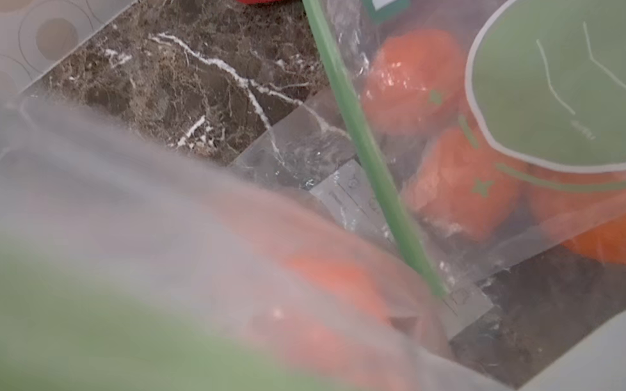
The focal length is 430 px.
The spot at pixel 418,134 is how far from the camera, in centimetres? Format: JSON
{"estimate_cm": 28.7}
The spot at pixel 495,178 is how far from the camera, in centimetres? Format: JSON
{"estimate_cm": 26.5}
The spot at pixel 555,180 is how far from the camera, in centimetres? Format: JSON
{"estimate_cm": 25.5}
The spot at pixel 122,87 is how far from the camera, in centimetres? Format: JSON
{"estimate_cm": 45.2}
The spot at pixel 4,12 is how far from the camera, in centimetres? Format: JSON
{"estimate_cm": 47.3}
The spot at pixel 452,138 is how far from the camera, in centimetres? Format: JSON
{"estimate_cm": 27.8}
